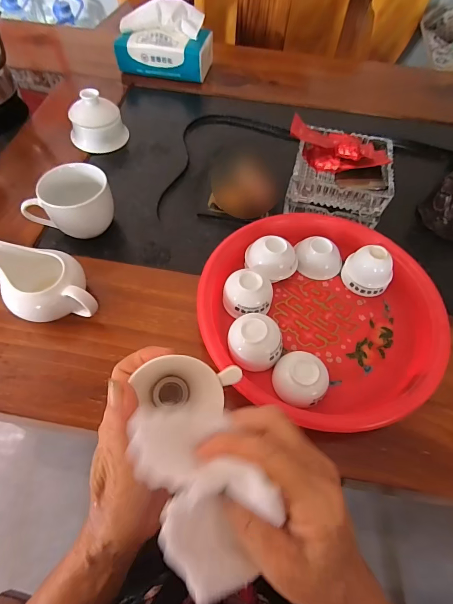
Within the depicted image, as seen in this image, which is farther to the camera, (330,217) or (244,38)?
(244,38)

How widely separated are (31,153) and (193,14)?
36.3cm

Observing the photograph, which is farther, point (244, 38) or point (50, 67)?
point (244, 38)

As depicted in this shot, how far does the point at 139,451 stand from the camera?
0.192 metres

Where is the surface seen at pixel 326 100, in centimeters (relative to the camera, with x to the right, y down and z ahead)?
(17.9, -36.0, 62.0)

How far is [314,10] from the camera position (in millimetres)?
1296

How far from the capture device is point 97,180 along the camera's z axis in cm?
40.2

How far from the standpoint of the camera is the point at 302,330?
0.374 meters

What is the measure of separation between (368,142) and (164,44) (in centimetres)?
39.9

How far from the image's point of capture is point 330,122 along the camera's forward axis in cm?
59.9

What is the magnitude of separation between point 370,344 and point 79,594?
12.61 inches

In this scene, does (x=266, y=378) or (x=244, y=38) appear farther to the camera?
(x=244, y=38)

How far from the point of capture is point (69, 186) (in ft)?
1.292

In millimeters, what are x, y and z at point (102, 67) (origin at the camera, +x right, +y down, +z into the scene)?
(-292, -556, 819)

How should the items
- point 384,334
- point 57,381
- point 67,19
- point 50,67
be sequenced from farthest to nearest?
1. point 67,19
2. point 50,67
3. point 384,334
4. point 57,381

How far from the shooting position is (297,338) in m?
0.368

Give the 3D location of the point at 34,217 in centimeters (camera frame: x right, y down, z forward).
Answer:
(-22.6, -9.9, 40.6)

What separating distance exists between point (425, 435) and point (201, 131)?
539 millimetres

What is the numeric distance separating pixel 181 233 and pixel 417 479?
36.6 centimetres

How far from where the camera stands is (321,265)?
41.6cm

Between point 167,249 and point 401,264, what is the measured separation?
0.280 metres

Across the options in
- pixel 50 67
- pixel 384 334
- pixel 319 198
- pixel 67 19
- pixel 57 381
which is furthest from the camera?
pixel 67 19

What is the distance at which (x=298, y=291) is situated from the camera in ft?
1.319
